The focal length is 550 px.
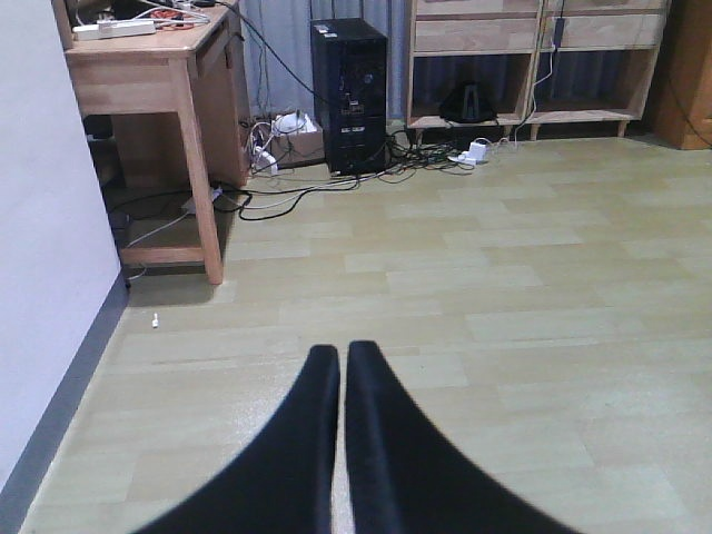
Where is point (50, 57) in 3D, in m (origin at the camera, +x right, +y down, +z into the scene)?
(-0.679, -0.436, 1.281)

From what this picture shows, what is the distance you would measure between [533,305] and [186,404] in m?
1.014

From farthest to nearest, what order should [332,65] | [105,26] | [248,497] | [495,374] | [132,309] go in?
[332,65]
[132,309]
[105,26]
[495,374]
[248,497]

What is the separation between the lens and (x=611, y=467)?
1.151 metres

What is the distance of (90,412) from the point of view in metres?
1.326

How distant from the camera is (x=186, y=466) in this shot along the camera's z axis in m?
1.182

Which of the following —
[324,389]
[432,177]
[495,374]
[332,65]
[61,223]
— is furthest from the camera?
[432,177]

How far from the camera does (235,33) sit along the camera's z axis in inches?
90.55

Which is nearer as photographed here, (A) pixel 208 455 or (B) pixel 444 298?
(A) pixel 208 455

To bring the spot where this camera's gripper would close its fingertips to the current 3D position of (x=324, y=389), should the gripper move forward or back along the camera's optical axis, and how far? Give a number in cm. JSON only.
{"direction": "back", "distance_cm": 2.7}

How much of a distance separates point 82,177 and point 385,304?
2.974ft

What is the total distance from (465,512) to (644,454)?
4.407ft

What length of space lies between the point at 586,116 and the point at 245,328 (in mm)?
2162

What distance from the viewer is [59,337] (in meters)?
1.269

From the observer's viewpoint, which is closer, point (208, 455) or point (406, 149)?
point (208, 455)

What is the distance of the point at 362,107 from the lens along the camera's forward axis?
237.7 centimetres

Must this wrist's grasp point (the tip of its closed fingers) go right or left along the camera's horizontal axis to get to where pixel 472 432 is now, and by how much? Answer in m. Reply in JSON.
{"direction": "right", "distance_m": 0.287}

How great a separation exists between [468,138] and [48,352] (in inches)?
86.67

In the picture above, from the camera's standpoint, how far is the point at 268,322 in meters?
1.607

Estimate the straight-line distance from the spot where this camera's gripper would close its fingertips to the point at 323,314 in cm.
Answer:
151.8

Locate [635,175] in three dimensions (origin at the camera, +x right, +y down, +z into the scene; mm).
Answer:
(1292, -311, 2453)

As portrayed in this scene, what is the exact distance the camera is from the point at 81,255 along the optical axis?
140.1 cm

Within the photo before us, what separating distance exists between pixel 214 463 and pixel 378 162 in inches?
64.45

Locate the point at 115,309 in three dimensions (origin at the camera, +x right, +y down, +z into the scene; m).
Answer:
(-0.661, 0.187, 1.598)

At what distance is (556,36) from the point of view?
2.575 m

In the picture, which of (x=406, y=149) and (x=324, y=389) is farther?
(x=406, y=149)

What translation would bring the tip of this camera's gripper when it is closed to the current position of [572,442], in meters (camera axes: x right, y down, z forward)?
(0.497, 0.399, 1.088)
